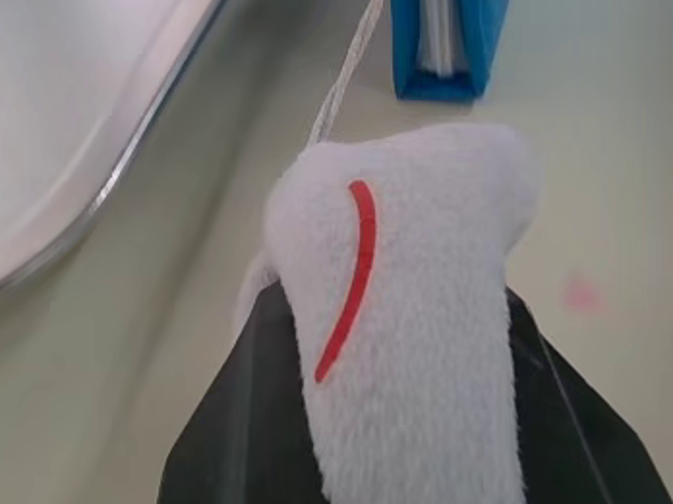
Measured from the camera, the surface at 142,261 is 6.4 inches away.
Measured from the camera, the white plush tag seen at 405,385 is 2.5 inches away.
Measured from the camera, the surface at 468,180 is 3.1 inches away.
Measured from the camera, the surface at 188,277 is 6.3 inches away.
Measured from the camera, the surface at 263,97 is 7.6 inches away.
